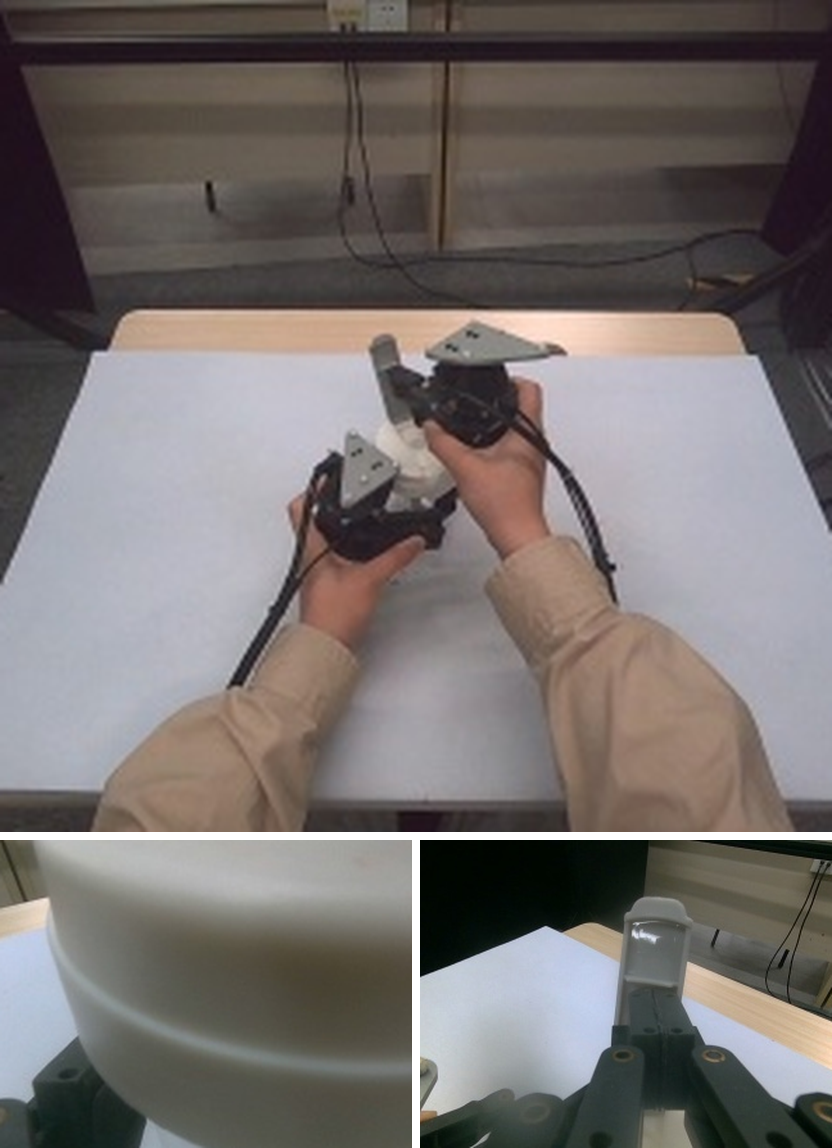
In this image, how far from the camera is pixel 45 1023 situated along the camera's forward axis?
205 millimetres

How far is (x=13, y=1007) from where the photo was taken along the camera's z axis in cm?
21.5

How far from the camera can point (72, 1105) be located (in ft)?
0.240

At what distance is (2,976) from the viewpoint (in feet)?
0.786

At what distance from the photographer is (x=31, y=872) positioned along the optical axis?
51.93 inches

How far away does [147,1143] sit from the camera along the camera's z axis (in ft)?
0.459

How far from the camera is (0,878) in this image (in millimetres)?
1280
